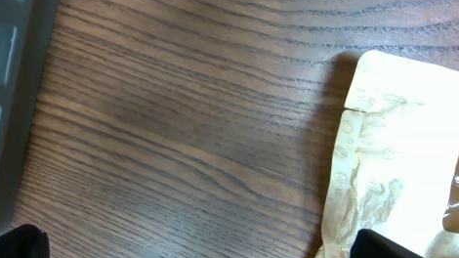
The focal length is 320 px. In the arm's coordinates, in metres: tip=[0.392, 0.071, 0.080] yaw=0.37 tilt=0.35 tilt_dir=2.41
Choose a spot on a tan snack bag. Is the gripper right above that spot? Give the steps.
Tan snack bag: at (418, 186)
Spot straight below the gripper: (218, 170)
Error right in the image ~ 0.082 m
Error up in the image ~ 0.009 m, after correcting for the viewing angle (in raw pixels, the point is below the landing spot)
Image right, in the arm's axes = (cos(yaw), sin(yaw)) = (cos(0.37), sin(0.37)) = (0.932, 0.362)
Image up, in the arm's axes = (-sin(yaw), cos(yaw)) = (-0.362, 0.932)
Move = error right * image right + error up * image up = 0.082 * (0.932, 0.362) + 0.009 * (-0.362, 0.932) = (0.073, 0.038) m
Goal = tip + move = (0.392, 0.071) + (0.073, 0.038) = (0.465, 0.109) m
Distance to move = sqrt(0.073**2 + 0.038**2) = 0.082 m
Lined up (within 0.02 m)? 0.082 >= 0.02, so no
